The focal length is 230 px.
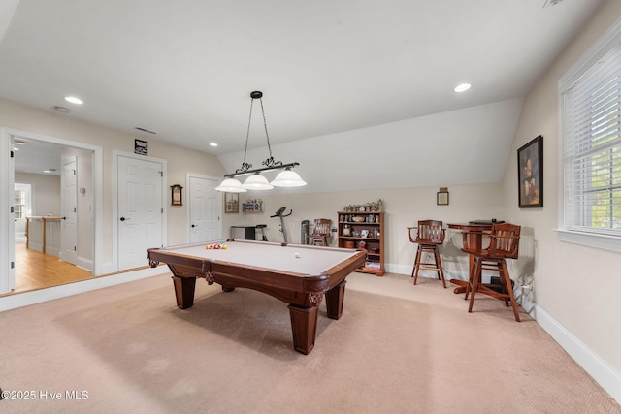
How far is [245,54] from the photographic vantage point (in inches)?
77.7

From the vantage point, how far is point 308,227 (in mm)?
5121

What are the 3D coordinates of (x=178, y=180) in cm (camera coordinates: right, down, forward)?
(-279, -55, 480)

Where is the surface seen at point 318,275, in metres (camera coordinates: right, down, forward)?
(0.06, 0.48, 1.60)

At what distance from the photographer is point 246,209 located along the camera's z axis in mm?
6070

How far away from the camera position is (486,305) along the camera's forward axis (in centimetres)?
275

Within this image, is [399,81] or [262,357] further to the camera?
[399,81]

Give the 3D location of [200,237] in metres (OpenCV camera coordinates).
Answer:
(-2.53, 0.69, 5.23)

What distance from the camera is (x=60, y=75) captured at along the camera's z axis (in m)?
2.29

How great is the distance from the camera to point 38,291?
116 inches

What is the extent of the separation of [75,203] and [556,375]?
694cm

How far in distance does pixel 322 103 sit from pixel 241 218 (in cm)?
421

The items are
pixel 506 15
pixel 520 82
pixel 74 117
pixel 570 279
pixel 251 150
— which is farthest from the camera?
pixel 251 150

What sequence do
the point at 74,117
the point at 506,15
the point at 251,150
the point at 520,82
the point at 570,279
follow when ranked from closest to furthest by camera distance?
the point at 506,15
the point at 570,279
the point at 520,82
the point at 74,117
the point at 251,150

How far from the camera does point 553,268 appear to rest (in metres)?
2.12

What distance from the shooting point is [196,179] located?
5.15 metres

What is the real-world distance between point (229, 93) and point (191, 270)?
6.52ft

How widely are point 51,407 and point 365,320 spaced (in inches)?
93.4

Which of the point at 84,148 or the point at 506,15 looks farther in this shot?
the point at 84,148

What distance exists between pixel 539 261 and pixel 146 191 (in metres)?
5.85

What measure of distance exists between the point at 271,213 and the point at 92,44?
421cm

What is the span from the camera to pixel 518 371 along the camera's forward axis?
1.65 metres

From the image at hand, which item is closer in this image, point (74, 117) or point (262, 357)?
point (262, 357)
